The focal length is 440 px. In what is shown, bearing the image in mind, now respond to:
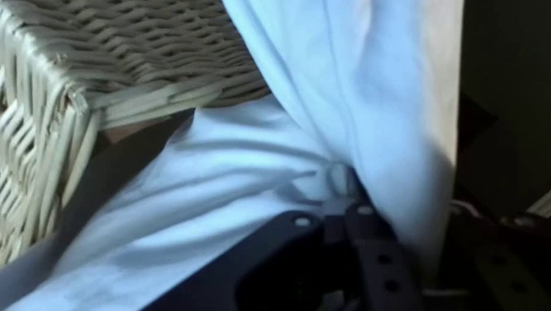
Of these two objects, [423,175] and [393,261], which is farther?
[423,175]

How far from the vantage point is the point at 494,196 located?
86.22 inches

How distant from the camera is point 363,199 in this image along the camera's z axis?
0.455 ft

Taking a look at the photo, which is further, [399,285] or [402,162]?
[402,162]

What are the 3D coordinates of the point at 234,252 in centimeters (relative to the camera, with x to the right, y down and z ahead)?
(-1.0, 2.3, 10.8)

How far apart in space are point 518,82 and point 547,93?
0.133 metres

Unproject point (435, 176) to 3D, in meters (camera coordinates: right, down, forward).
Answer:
(0.046, 0.006, 0.125)

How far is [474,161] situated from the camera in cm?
221.4

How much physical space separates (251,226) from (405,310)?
0.254ft

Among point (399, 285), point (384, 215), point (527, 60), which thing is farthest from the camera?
point (527, 60)

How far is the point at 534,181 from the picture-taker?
2068mm

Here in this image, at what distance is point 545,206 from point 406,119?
7.603 feet

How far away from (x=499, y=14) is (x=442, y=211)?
2.270 metres

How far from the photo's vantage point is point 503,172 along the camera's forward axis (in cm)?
214.4

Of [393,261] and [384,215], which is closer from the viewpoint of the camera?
[393,261]

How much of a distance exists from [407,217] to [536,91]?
223.3 centimetres

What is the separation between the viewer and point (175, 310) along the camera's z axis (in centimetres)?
9.0

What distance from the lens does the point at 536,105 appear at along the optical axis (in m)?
2.005

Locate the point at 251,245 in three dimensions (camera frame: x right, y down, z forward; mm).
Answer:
(-6, 22, 111)

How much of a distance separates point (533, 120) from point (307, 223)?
7.430ft

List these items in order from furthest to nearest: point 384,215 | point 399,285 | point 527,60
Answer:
point 527,60
point 384,215
point 399,285

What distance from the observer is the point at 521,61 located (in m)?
2.010

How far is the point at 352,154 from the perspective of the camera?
14.3 cm
